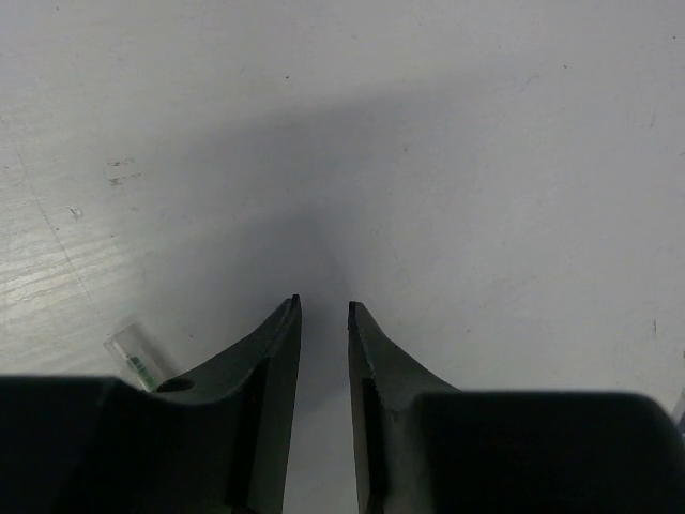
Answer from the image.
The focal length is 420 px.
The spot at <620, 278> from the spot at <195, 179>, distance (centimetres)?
Roughly 21.4 cm.
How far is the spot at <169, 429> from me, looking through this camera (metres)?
Roughly 0.047 m.
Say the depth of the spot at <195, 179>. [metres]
Roughly 0.135 m.
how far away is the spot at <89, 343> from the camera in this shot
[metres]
Roughly 0.126 m.
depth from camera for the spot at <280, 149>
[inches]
Roughly 5.7 in.
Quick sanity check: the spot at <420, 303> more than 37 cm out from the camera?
No.
